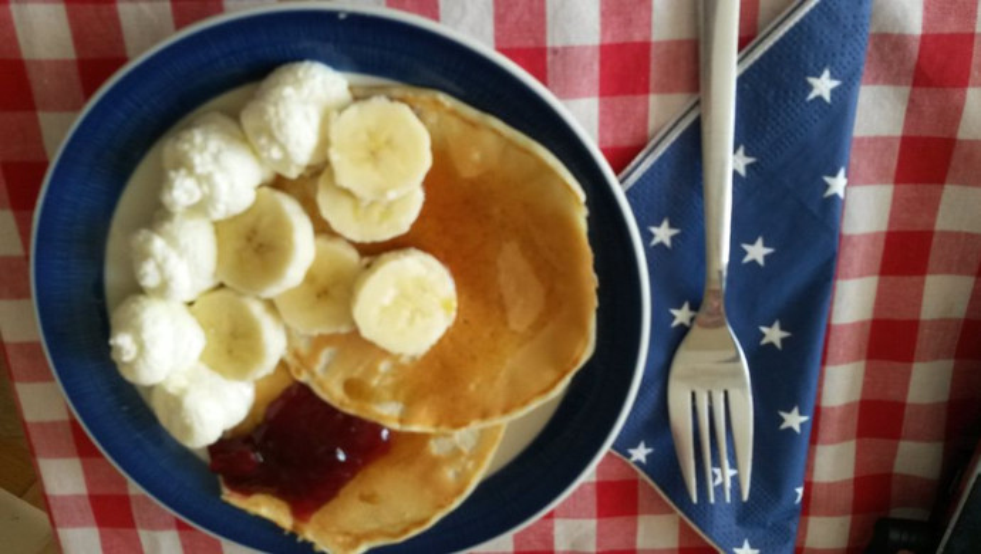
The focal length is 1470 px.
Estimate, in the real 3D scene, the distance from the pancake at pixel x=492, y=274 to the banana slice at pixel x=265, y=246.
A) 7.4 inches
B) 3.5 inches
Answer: B
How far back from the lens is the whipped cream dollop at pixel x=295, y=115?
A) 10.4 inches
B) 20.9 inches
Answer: B
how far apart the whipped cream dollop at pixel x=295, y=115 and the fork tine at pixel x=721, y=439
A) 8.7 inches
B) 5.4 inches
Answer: A
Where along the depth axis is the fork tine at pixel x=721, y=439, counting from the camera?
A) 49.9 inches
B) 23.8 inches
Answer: B
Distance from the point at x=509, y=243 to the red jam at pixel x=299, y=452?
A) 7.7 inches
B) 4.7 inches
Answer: B
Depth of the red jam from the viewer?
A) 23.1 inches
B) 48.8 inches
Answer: A
